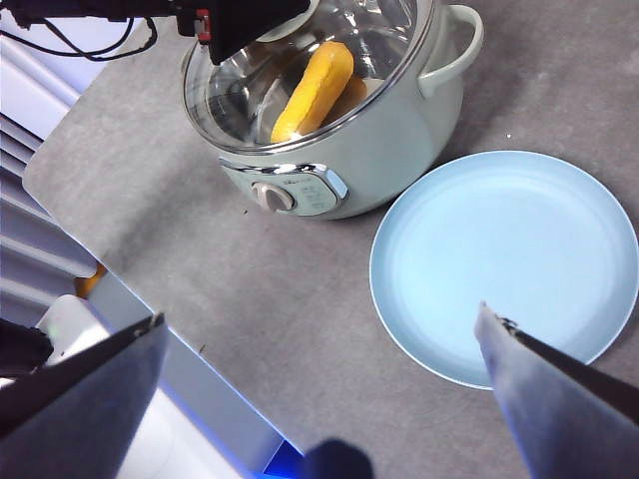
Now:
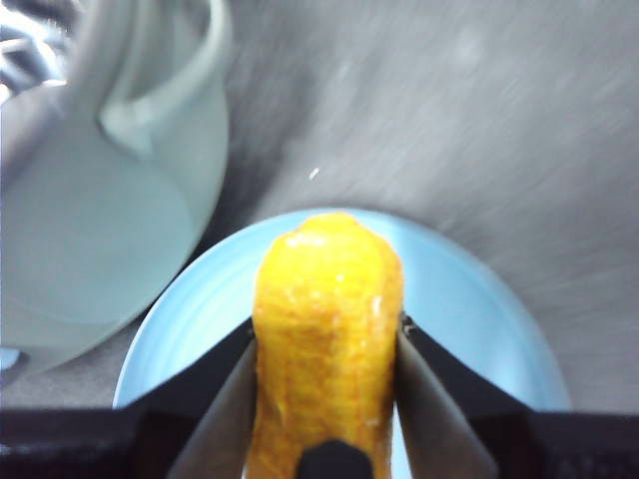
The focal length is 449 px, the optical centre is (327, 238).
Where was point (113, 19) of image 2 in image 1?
[431, 37]
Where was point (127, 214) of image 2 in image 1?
[411, 129]
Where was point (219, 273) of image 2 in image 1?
[440, 181]
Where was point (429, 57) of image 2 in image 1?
[604, 70]
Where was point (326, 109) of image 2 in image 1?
[524, 99]
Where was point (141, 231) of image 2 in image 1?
[413, 141]
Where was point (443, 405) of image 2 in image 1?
on the gripper
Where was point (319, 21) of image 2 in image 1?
[529, 46]
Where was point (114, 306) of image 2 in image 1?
[389, 180]
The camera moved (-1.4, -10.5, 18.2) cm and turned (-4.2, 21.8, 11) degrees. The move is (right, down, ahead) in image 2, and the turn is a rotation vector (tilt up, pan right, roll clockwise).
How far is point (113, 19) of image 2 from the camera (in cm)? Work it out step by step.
Same point in image 1: (431, 37)
Lens distortion: small
Without the rotation = (431, 37) rotated by (4.2, -21.8, -11) degrees = (214, -5)
Parallax in x = 214 - 113 = 101 px
Pixels from centre = 214 - 327 = -113 px
Depth = (focal length * move right - pixels from centre * move ahead) / parallax = (449 * (-1.4) - (-113) * 18.2) / 101 = (-628.6 - (-2056.6)) / 101 = 1428 / 101 = 14.1 cm
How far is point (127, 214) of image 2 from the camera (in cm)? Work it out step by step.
Same point in image 1: (411, 129)
Lens distortion: small
Without the rotation = (411, 129) rotated by (4.2, -21.8, -11) degrees = (212, 94)
Parallax in y = 94 - 214 = -120 px
Pixels from centre = 94 - 238 = -144 px
Depth = (focal length * move down - pixels from centre * move ahead) / parallax = (449 * (-10.5) - (-144) * 18.2) / (-120) = (-4714.5 - (-2620.8)) / (-120) = -2093.7 / (-120) = 17.4 cm
